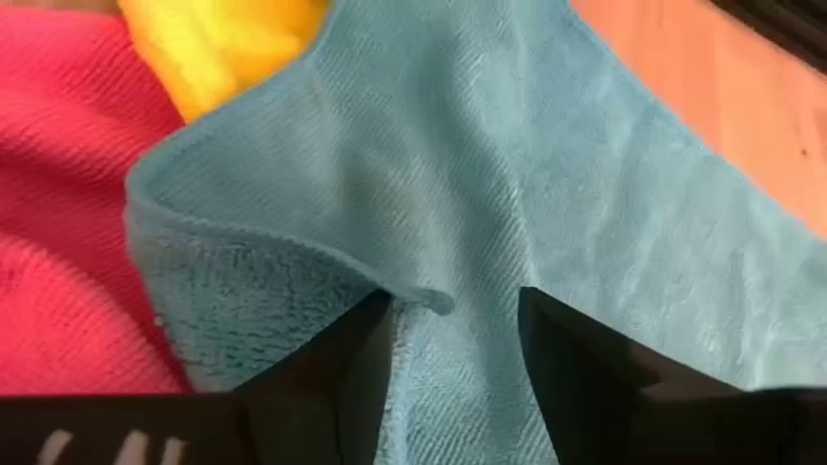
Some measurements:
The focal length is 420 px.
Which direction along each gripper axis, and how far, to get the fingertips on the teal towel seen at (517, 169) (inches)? 1.2 inches right, 0.8 inches up and 3.0 inches forward
